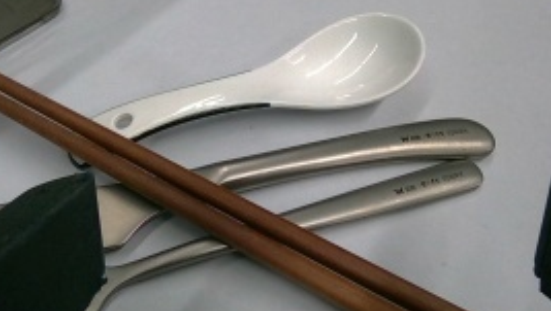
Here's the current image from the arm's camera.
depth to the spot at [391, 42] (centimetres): 17.8
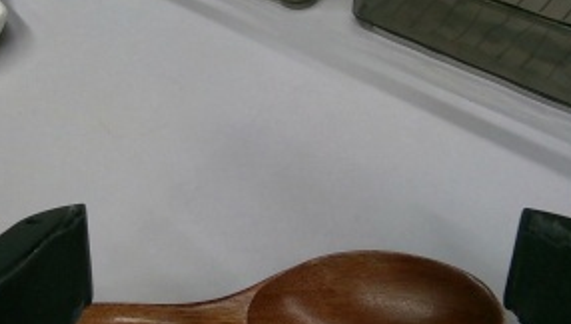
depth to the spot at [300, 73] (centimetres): 20.0
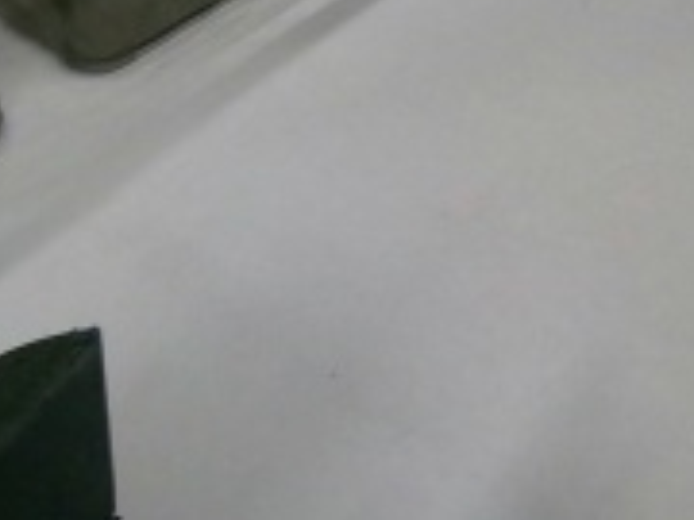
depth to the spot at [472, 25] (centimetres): 24.2
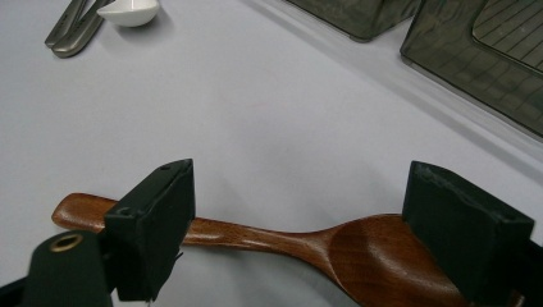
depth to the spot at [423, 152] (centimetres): 15.0
